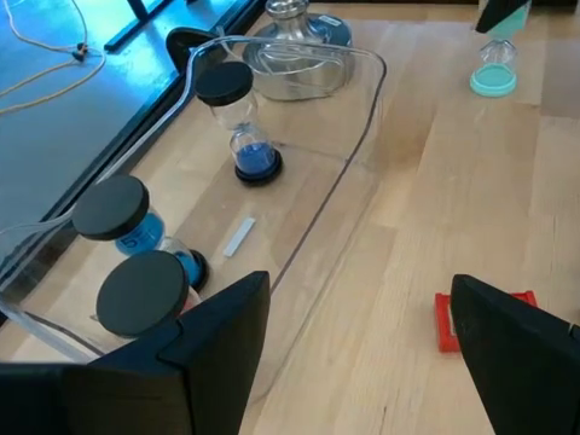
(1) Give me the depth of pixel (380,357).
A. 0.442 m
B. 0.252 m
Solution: B
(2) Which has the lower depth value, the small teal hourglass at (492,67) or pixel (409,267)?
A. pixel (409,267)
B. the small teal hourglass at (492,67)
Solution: A
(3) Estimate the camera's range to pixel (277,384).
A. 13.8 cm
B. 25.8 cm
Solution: B
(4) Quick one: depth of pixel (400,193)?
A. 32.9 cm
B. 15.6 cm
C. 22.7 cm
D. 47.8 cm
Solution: A
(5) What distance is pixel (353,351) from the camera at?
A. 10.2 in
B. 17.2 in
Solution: A
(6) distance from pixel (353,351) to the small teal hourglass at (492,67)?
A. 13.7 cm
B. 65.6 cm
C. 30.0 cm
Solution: C
